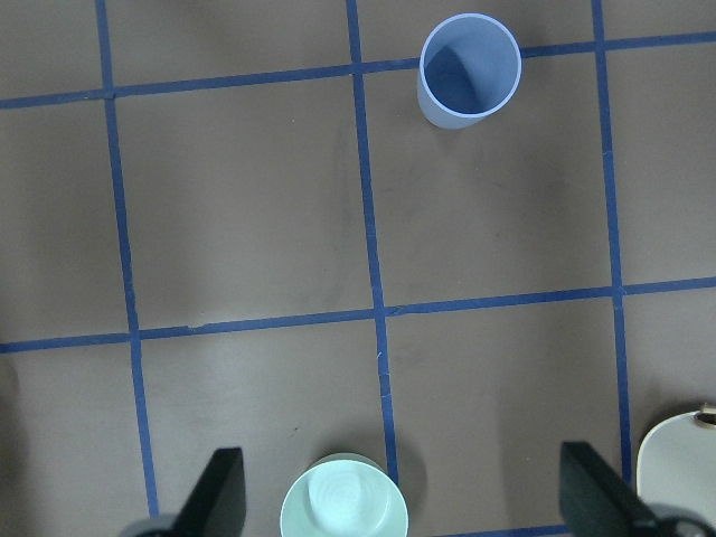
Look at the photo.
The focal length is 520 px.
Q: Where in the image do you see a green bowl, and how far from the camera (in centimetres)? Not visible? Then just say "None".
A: (345,502), 52.5 centimetres
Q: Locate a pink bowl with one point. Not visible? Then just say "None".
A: None
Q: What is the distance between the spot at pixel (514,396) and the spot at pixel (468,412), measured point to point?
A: 4.8 centimetres
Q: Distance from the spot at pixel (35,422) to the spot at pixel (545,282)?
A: 52.9 centimetres
